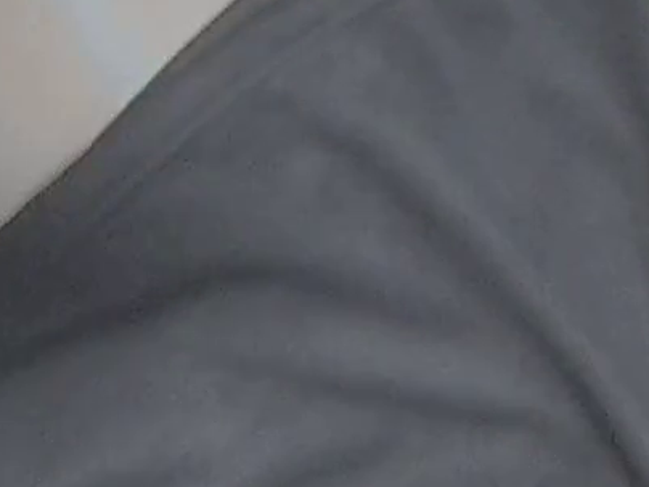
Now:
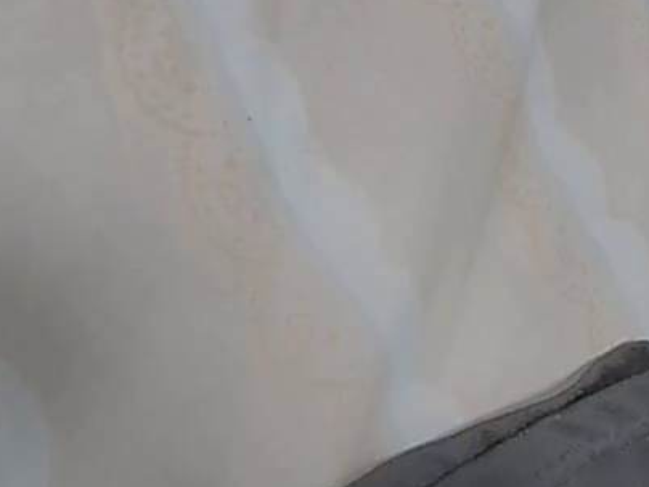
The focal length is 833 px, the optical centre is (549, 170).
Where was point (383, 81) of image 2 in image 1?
out of view
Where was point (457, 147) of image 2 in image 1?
out of view
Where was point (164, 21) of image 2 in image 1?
out of view
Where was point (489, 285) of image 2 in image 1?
out of view
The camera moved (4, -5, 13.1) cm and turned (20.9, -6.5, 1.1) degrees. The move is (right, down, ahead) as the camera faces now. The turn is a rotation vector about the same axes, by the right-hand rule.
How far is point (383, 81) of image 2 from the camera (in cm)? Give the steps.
Same point in image 1: out of view, so can't triangulate
Depth ~ 18.5 cm
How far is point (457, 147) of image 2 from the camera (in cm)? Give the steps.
Same point in image 1: out of view, so can't triangulate
Depth ~ 19.4 cm
